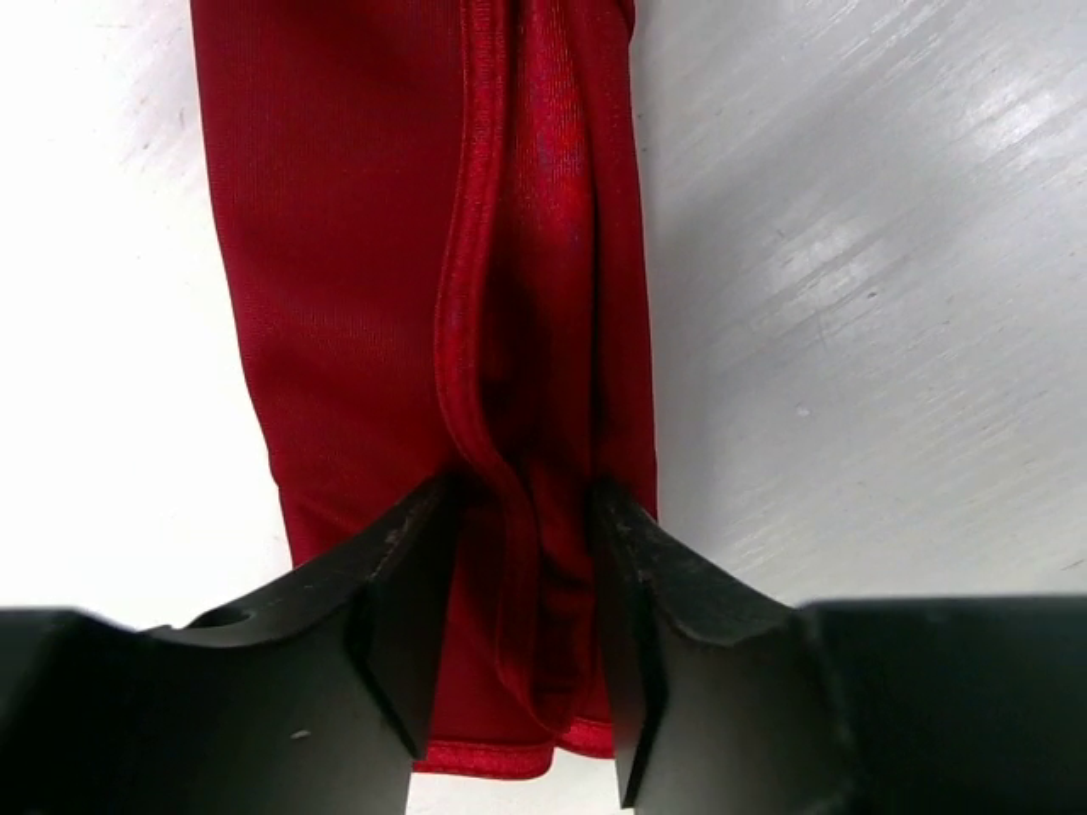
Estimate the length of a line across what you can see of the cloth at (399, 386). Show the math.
Real size ~ 8.4 cm
Edge pixels: (252, 394), (649, 374)
Apparent size = sqrt((649 - 252)**2 + (394 - 374)**2) = 398 px
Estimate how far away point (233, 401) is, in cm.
15.3
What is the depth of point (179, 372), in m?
0.15
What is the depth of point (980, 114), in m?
0.12
